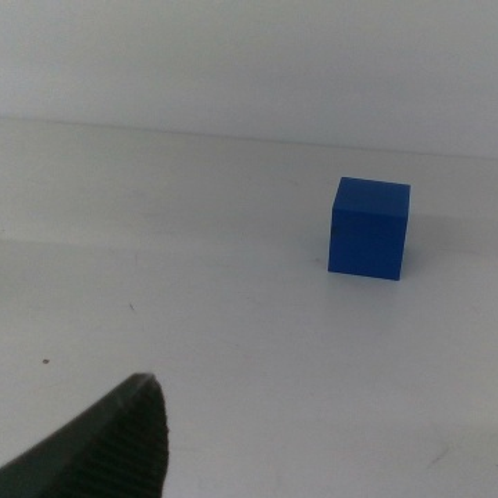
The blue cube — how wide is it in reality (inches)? 1.9 in.
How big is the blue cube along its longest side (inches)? 2.7 in.
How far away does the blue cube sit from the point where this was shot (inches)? 16.7 in.
